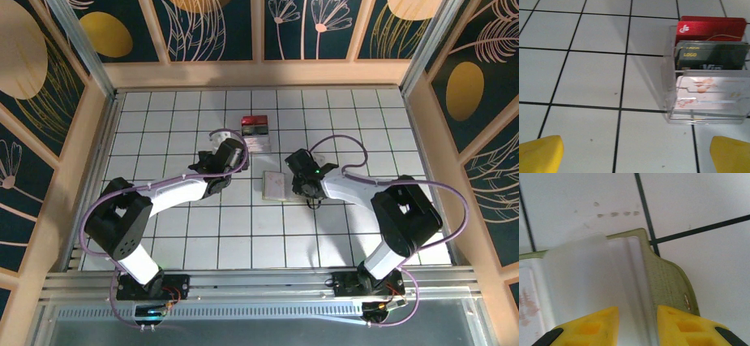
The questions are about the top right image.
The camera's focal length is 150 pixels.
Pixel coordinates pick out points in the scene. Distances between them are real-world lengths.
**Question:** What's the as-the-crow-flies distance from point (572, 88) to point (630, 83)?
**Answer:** ~87 mm

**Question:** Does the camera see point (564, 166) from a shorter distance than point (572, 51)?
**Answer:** Yes.

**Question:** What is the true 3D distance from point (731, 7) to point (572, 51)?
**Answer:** About 344 mm.

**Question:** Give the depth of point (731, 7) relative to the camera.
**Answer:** Approximately 327 mm.

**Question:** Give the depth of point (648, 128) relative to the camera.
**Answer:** The depth is 197 mm.

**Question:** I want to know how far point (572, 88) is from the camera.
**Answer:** It's 222 mm away.

